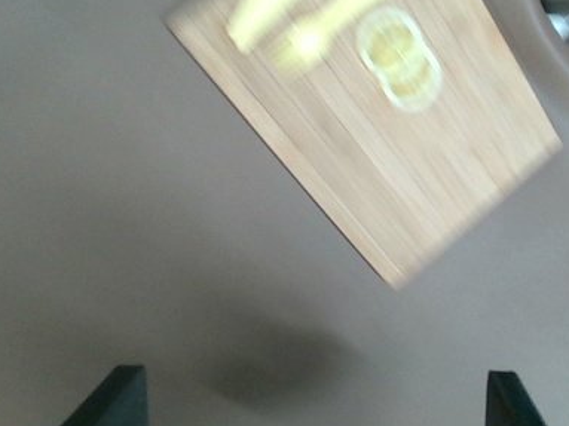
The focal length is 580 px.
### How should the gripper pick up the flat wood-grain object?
Grip it firmly by an edge and keep it level as it lifts, in case anything on it is loose.

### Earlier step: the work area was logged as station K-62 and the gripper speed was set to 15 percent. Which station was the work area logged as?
The work area was logged as station K-62.

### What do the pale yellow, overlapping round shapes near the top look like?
They look like slices of lemon.

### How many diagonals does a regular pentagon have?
Five diagonals

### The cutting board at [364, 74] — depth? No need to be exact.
510 millimetres.

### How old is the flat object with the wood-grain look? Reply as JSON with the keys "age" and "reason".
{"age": null, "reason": "The photo can't show how old it is."}

